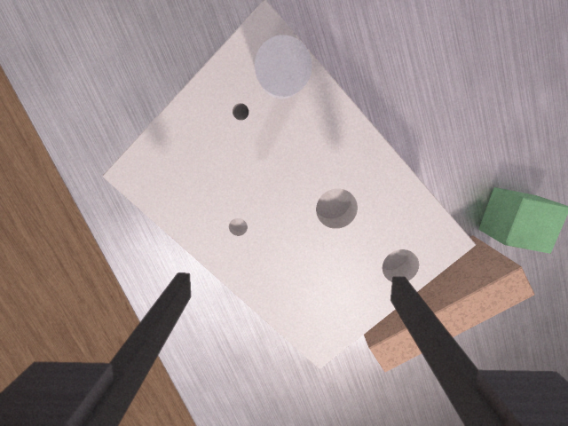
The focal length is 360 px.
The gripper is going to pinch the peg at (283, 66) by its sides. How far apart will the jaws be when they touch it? 2 centimeters
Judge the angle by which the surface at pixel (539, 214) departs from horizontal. 0 deg
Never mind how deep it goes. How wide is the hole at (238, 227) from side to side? 1 centimeter
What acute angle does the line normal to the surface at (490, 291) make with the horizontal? 89 deg
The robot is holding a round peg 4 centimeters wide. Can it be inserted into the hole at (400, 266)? no
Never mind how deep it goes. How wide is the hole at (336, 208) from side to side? 2 centimeters
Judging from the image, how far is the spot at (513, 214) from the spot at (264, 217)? 17 centimeters
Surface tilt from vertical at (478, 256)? 0 deg
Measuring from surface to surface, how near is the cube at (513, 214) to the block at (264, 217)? 5 centimeters
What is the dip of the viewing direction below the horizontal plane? 74 deg
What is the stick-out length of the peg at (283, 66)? 3 centimeters
